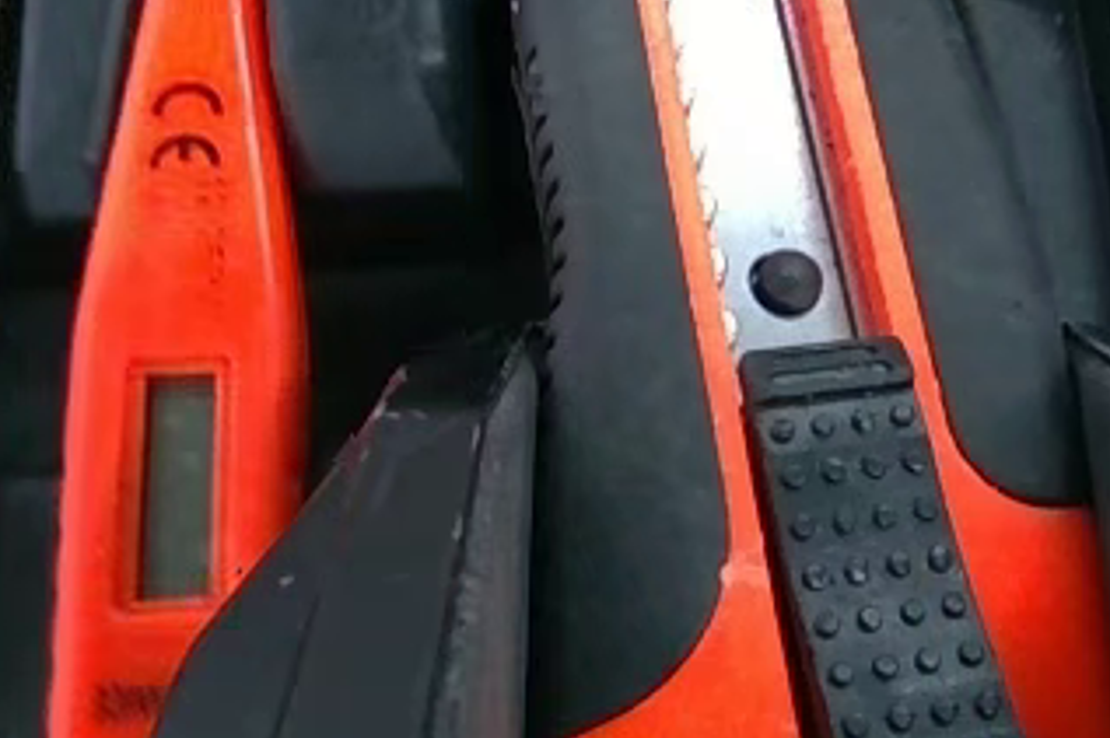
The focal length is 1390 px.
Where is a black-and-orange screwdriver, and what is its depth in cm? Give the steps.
Location: (187, 372)
Opposite edges: (75, 342), (306, 358)
Size in the image = sqrt((306 - 75)**2 + (358 - 342)**2) = 232 px
True size ~ 1.7 cm
Distance = focal length * true size / size in the image = 1390 * 1.7 / 232 = 10.2 cm
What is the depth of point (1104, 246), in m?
0.103
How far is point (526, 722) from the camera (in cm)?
8.6
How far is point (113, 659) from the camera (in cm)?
9.4
